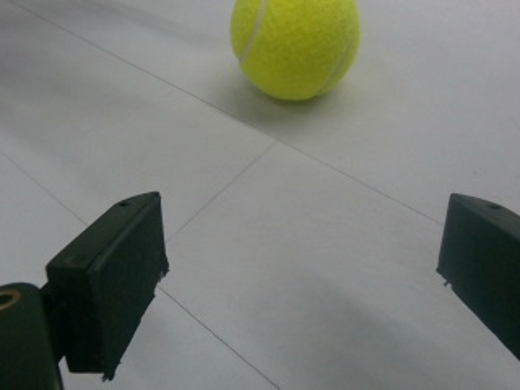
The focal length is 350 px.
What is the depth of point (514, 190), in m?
0.164
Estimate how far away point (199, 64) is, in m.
0.227
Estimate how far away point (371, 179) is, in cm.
16.8
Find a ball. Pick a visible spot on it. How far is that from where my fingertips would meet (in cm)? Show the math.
Where the fingertips would meet: pixel (297, 215), depth ≈ 11.2 cm
Ball: pixel (294, 44), depth ≈ 15.8 cm
Ahead = object depth − fingertip depth = 15.8 − 11.2 = 4.6 cm
Right of the fingertips ≈ 0.3 cm
Down from the fingertips ≈ -7.4 cm
Straight-line distance = √(ahead² + right² + down²) = √(4.6² + 0.3² + (-7.4)²) = 8.7 cm
